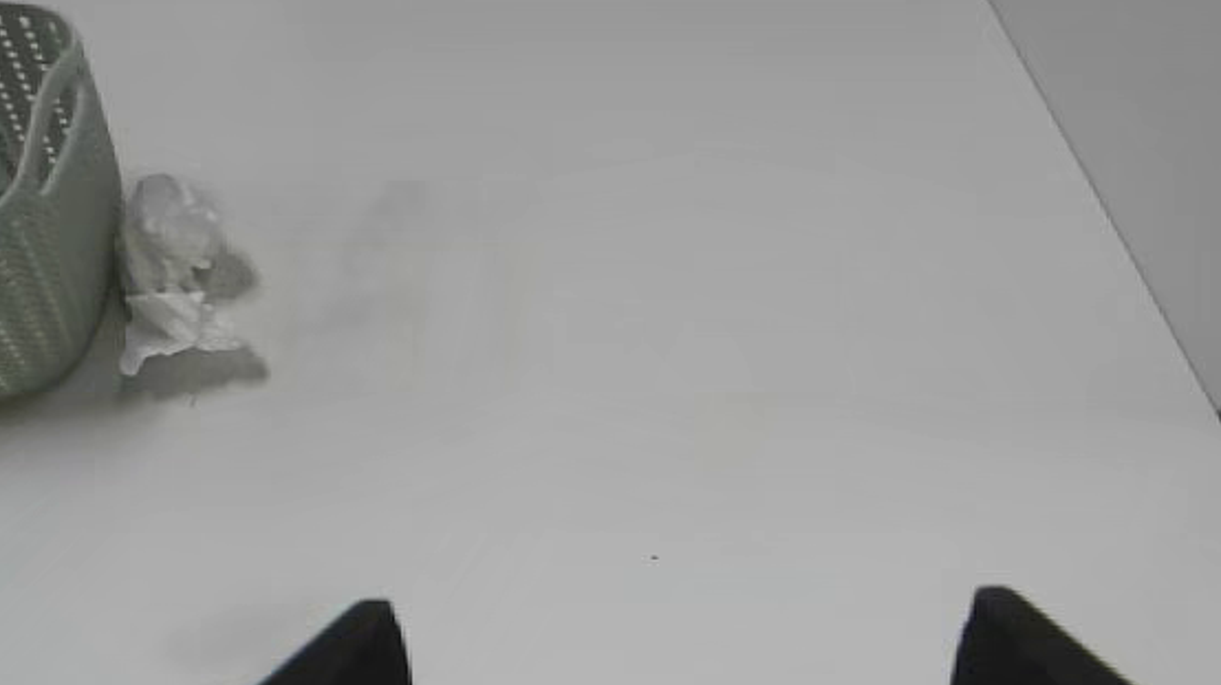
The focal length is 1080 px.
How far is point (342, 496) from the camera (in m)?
0.402
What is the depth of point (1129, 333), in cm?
48.1
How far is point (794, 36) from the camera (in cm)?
63.7
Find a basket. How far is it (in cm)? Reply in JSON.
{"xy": [29, 234], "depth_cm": 36.7}
